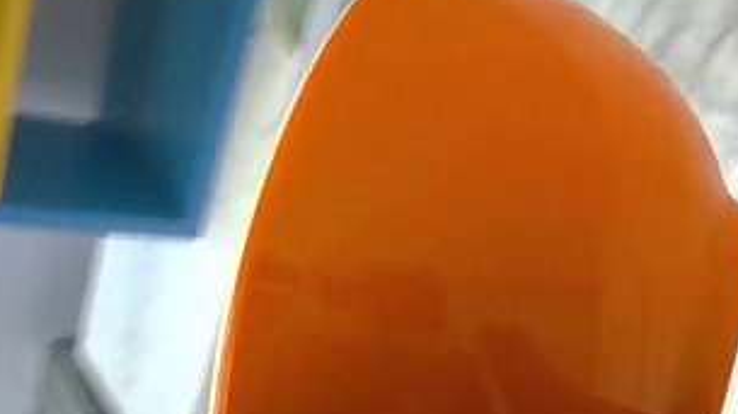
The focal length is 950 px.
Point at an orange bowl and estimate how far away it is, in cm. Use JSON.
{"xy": [465, 315], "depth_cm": 11.1}
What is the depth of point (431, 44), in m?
0.117
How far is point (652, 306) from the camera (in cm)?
12.0
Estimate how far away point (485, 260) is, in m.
0.112
